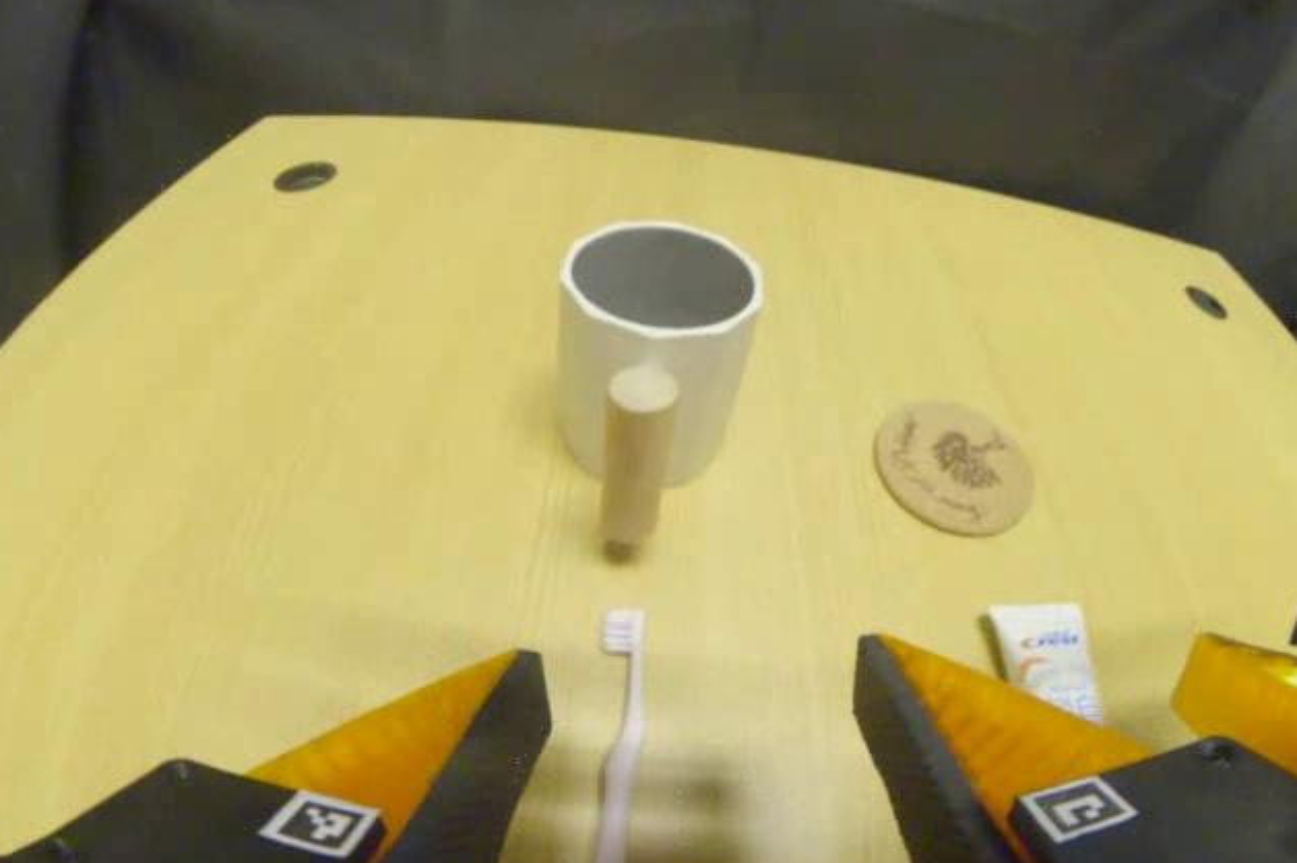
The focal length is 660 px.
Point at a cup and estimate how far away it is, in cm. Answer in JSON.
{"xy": [659, 275], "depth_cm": 30.1}
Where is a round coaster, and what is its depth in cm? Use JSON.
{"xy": [953, 467], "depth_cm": 32.0}
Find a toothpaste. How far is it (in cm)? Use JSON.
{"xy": [1046, 657], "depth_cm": 22.4}
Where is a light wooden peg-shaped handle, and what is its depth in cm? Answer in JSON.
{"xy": [641, 389], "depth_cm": 20.0}
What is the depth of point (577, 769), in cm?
19.2
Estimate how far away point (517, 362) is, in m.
0.352
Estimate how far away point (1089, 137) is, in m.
0.566
